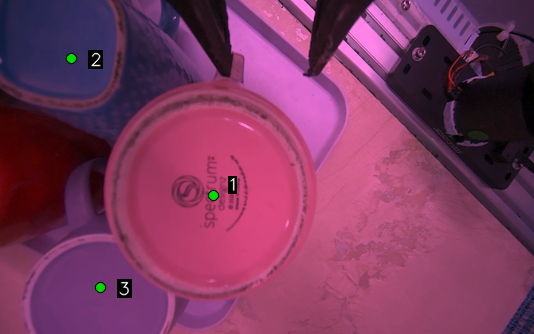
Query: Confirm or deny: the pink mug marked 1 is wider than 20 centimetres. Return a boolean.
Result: False
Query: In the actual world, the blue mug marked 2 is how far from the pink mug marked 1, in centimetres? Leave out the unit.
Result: 7.5
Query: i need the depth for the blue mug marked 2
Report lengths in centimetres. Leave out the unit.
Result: 7.4
